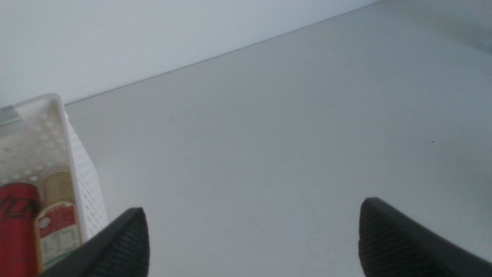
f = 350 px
- How long is a straight line from the fingertips to the dustbin at pixel [76, 173]?
1) 29.9 centimetres
2) 42.6 centimetres
3) 60.7 centimetres
- 1)
- How far does the red can at pixel [16, 230] sit from the gripper fingertips?
1) 8.4 centimetres
2) 3.9 centimetres
3) 39.9 centimetres
4) 18.4 centimetres
- 3)
- distance gripper fingertips→the yellow tea bottle at pixel [58, 223]?
1) 38.1 centimetres
2) 13.0 centimetres
3) 22.2 centimetres
- 1)
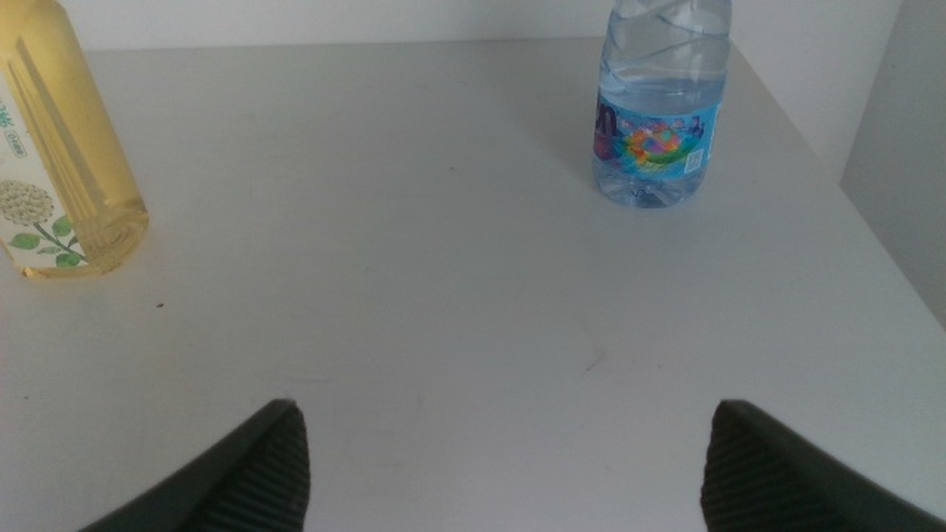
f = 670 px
- How long is a straight line from the fingertips to the tea bottle at pixel [52, 164]?
1) 85.5 centimetres
2) 50.2 centimetres
3) 29.5 centimetres
- 3)
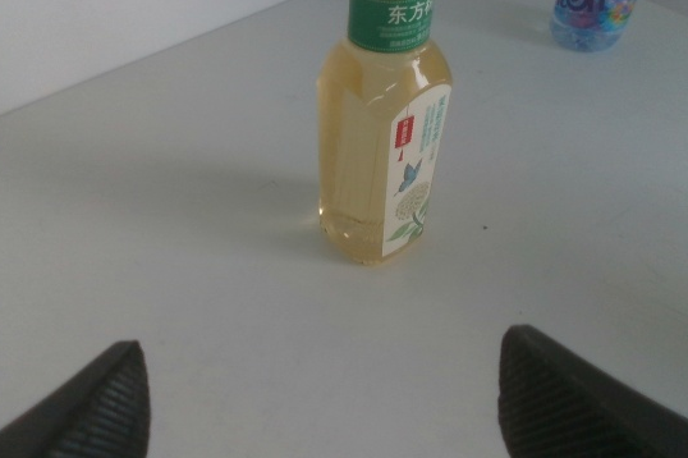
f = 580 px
- How long is a straight line from the fingertips to the tea bottle?
1) 9.8 centimetres
2) 20.0 centimetres
- 2)
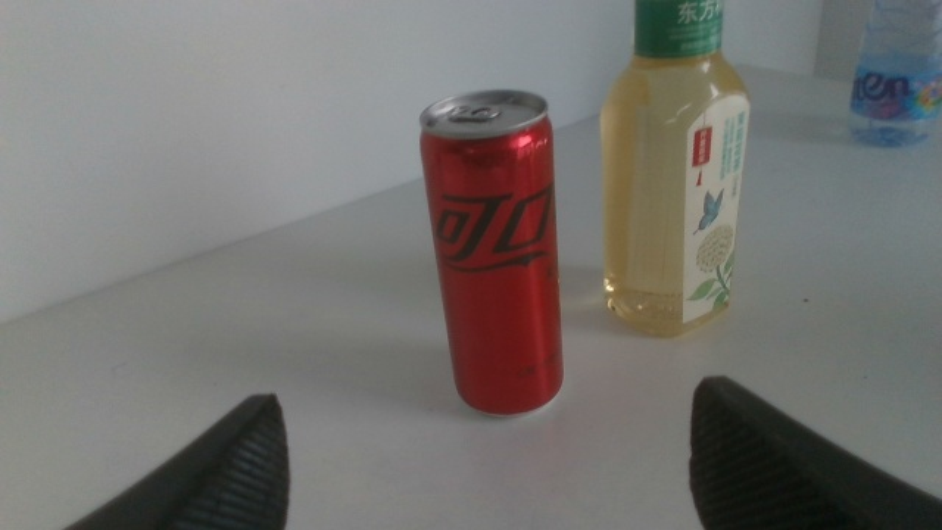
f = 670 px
- How long is a straight line from the fingertips to the red soda can?
1) 16.6 centimetres
2) 30.1 centimetres
- 1)
